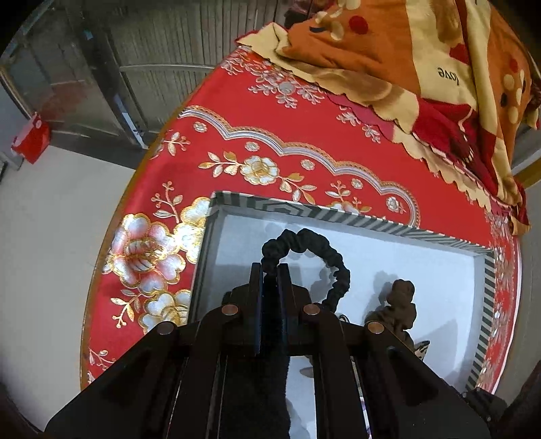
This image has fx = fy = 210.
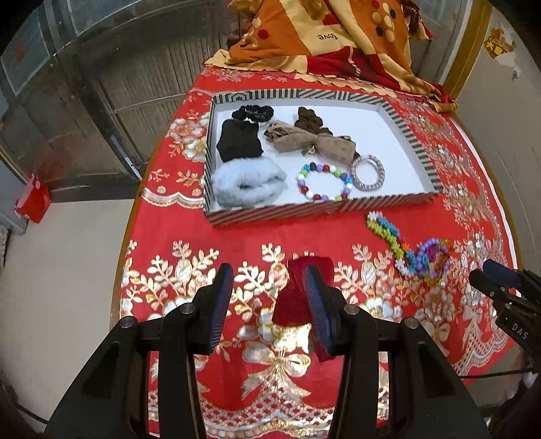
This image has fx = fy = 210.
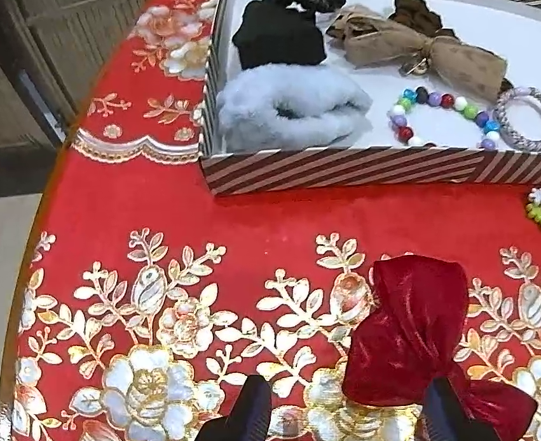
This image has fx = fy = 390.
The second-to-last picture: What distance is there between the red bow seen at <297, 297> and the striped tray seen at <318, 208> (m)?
Roughly 0.097 meters in a straight line.
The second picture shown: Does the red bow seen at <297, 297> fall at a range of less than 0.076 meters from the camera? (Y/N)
N.
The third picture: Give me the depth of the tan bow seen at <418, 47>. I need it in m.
I'd estimate 0.235 meters.
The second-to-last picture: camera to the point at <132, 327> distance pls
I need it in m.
Around 0.062 meters.
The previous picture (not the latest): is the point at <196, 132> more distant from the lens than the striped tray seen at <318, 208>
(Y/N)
Y.
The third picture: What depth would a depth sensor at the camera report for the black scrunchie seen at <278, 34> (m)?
The camera is 0.207 meters from the black scrunchie seen at <278, 34>.
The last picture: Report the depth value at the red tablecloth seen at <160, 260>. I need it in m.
I'd say 0.202 meters.
